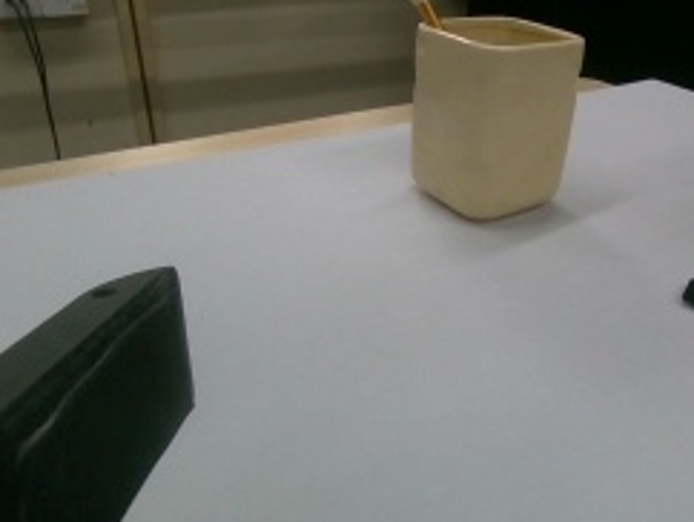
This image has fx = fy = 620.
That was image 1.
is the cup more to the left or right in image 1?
Right
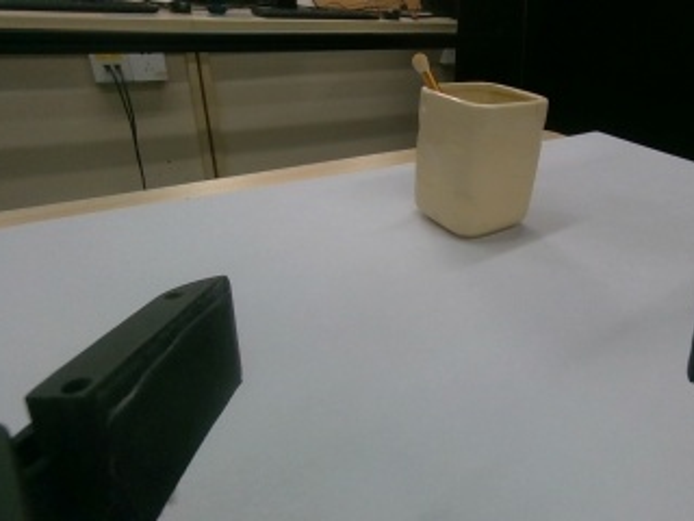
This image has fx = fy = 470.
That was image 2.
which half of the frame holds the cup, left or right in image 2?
Right
